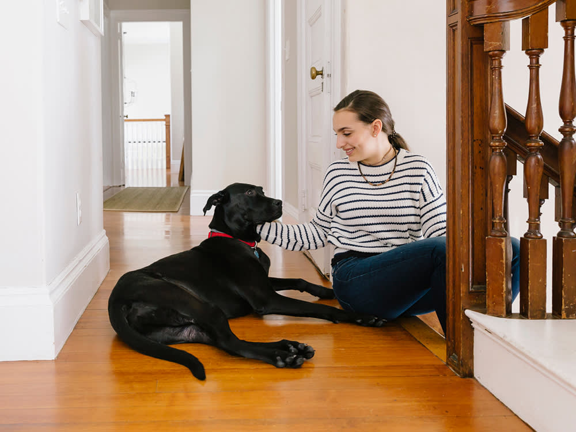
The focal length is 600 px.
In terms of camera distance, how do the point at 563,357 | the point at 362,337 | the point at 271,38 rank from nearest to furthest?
the point at 563,357, the point at 362,337, the point at 271,38

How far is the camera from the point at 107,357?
1803 mm

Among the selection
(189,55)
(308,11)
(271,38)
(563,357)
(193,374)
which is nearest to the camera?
(563,357)

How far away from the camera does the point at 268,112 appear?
5305 millimetres

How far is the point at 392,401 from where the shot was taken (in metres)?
1.47

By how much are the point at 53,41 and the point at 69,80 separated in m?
0.27

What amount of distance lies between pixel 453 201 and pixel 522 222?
1.50 meters

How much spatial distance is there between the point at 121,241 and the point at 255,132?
2041 millimetres

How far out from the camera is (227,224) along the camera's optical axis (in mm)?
2268

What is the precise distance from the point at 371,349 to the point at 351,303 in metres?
0.28

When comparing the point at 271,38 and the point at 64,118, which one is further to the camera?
the point at 271,38

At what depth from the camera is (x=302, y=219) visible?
3549 millimetres

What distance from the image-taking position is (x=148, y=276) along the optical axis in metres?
1.90

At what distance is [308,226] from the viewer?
229 centimetres

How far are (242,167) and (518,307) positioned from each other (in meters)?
3.28

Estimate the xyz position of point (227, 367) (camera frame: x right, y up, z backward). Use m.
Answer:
(-0.17, -0.43, -1.71)

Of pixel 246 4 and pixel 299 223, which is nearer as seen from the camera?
pixel 299 223

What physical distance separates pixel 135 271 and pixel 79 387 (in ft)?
1.51

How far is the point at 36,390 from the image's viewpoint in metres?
1.55

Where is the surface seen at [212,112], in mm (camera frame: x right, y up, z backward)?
(-701, 962, -5566)

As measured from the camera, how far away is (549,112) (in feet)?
10.2

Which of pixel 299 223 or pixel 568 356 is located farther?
pixel 299 223

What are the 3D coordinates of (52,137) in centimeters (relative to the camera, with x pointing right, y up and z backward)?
(-73, 24, -185)
